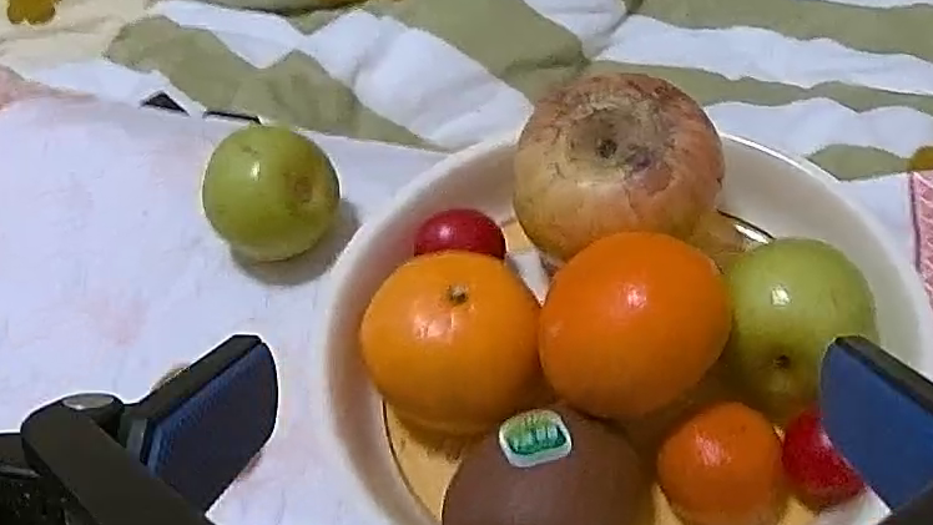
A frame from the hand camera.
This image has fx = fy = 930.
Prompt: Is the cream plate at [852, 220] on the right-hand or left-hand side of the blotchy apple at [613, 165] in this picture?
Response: right

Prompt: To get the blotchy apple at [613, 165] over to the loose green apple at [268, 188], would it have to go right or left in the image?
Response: left

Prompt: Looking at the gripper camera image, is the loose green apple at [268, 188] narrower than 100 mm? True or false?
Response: true

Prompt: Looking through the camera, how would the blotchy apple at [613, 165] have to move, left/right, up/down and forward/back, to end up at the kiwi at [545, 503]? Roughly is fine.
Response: left 22 mm, down 87 mm, back 65 mm

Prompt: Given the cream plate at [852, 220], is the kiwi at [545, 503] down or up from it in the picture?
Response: down

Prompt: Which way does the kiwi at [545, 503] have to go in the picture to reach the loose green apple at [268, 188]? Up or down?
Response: up

